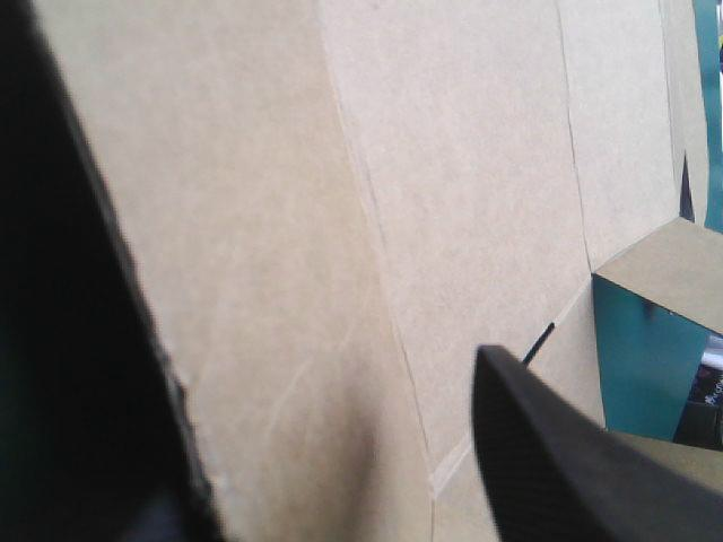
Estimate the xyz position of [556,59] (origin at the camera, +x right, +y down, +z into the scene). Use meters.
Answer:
(0.092, -0.086, 0.261)

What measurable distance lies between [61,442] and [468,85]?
0.167 meters

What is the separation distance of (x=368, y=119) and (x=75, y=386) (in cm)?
10.1

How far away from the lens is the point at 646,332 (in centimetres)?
38.7

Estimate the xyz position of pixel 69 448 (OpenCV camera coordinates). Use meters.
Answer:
(-0.050, 0.036, 0.098)

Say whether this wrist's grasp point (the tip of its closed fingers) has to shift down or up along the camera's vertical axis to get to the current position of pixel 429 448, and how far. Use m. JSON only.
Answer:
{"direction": "down", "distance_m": 0.037}

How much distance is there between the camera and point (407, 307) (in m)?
0.176

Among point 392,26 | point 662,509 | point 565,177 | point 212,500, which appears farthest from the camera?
point 565,177

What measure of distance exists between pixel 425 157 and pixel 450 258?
0.037 metres

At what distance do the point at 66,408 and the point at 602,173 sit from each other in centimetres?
29.2

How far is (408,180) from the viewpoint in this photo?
0.175 m

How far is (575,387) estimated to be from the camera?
291mm

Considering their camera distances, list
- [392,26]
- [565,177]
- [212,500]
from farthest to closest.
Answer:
1. [565,177]
2. [392,26]
3. [212,500]

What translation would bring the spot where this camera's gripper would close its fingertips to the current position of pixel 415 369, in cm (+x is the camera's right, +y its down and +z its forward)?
(1.7, 0.9, 6.0)

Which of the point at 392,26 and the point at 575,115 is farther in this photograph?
the point at 575,115

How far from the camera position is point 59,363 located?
9.6cm

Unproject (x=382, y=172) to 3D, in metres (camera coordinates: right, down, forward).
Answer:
(0.007, -0.021, 0.165)

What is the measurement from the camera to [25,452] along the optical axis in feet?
0.306

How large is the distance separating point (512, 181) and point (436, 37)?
73mm

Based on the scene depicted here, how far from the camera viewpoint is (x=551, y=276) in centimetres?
26.5

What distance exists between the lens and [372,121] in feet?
0.527

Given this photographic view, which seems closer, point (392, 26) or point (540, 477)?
point (540, 477)

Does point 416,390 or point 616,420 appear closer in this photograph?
point 416,390

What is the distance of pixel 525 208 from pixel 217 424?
183mm

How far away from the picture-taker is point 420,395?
0.600 ft

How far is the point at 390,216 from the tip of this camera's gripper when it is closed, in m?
0.063

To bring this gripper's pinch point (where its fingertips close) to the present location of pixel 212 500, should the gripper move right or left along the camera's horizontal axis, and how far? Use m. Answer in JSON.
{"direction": "left", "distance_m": 0.025}
